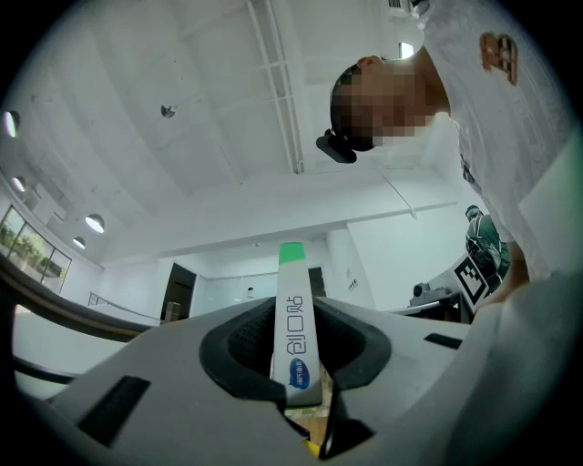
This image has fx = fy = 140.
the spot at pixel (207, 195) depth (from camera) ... 3052 mm
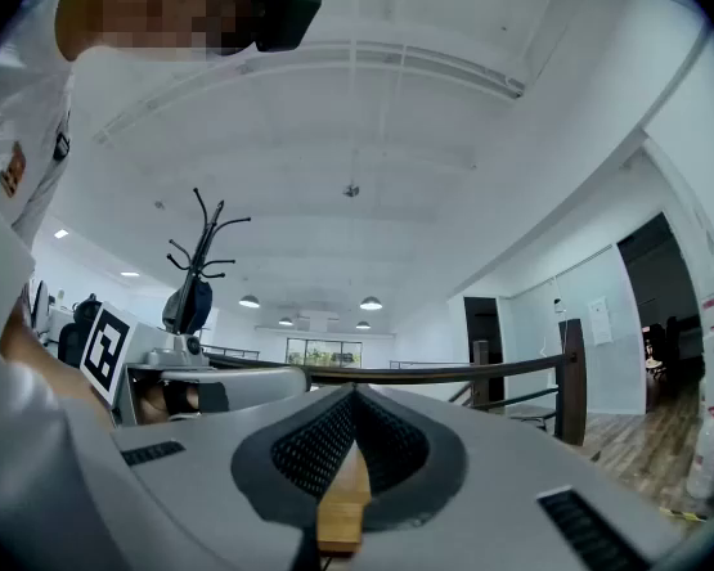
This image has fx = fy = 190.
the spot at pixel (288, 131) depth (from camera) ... 2390 mm
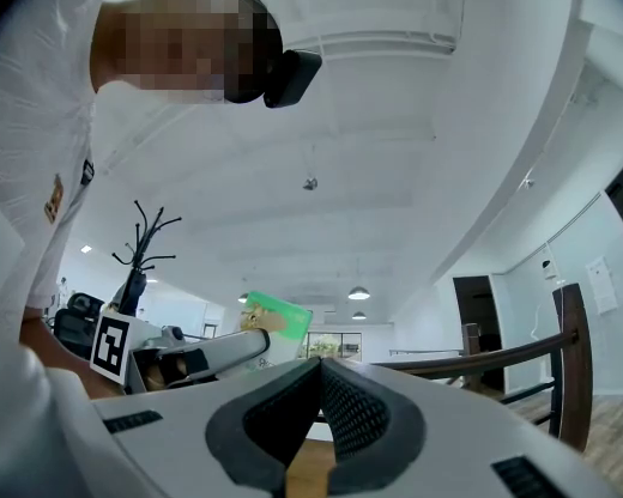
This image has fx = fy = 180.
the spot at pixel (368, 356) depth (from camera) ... 7110 mm
